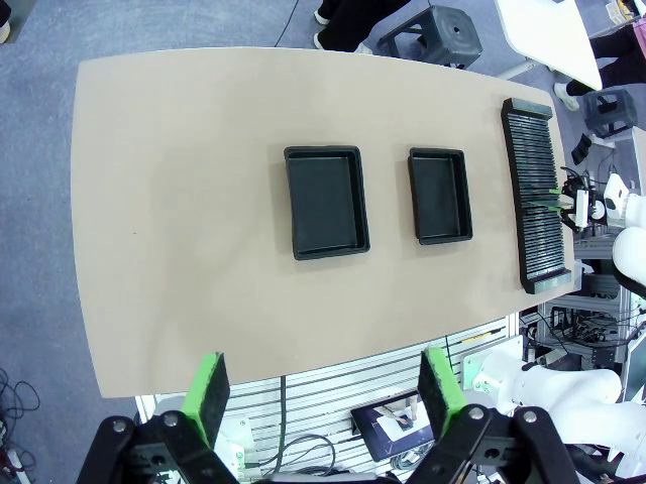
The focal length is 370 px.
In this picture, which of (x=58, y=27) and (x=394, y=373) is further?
(x=58, y=27)

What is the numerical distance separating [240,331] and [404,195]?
39.8cm

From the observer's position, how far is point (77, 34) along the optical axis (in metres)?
1.157

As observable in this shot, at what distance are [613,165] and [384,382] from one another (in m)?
3.211

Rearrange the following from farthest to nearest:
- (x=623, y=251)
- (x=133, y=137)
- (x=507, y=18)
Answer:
(x=507, y=18) > (x=623, y=251) > (x=133, y=137)

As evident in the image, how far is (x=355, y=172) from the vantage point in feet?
2.090

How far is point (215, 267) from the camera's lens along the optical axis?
57.9 cm

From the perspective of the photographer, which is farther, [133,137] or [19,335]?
[19,335]

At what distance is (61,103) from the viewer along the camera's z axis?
116.8 centimetres

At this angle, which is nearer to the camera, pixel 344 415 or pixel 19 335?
pixel 344 415

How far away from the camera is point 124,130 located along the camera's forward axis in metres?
0.523

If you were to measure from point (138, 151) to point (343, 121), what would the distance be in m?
0.371

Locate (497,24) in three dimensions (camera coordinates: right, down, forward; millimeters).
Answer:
(1206, -1544, 1983)

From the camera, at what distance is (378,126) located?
0.674 metres

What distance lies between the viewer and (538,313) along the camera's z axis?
1.906 meters

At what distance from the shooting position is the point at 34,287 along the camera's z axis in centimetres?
115.4

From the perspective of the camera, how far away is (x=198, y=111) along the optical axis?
56.4 cm

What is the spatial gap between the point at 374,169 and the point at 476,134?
293 millimetres

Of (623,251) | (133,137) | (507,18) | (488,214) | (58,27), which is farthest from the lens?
(58,27)

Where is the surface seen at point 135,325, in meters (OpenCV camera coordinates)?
(-0.309, 0.129, 0.535)

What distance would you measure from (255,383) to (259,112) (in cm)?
55.0

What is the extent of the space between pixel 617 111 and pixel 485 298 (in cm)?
260.4

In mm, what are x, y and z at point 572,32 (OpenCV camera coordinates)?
(955, -821, 973)
